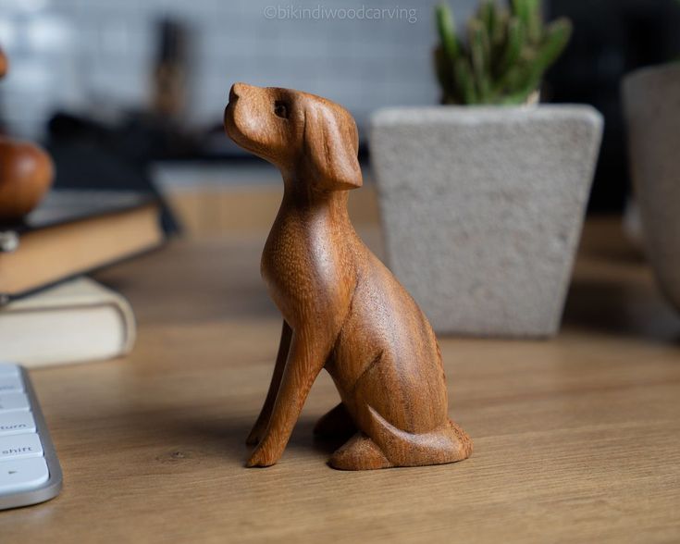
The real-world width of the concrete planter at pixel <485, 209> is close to 86 mm.
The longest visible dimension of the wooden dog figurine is 102 mm.
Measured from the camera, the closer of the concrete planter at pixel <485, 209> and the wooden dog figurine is the wooden dog figurine.
